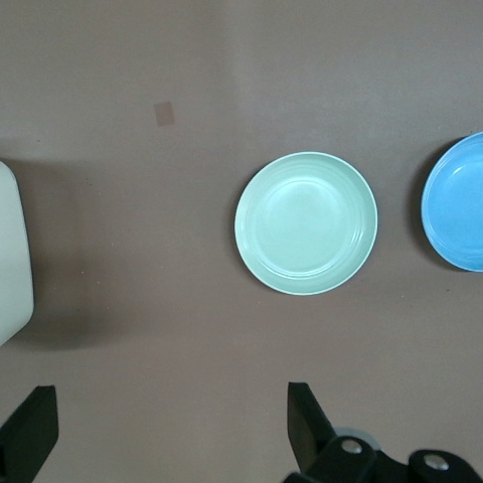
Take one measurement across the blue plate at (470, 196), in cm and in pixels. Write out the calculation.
True size ≈ 18.6 cm
Edge pixels: (469, 136), (469, 270)
Size in the image = 270 - 136 = 134 px
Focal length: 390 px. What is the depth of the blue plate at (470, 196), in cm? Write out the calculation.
Distance = focal length × true size / size in the image = 390 × 18.6 / 134 = 54.1 cm
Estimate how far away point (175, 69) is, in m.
0.523
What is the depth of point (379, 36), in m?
0.522
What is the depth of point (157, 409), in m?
0.605
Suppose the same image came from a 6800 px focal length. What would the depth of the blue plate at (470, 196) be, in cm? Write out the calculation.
Distance = focal length × true size / size in the image = 6800 × 18.6 / 134 = 943.9 cm
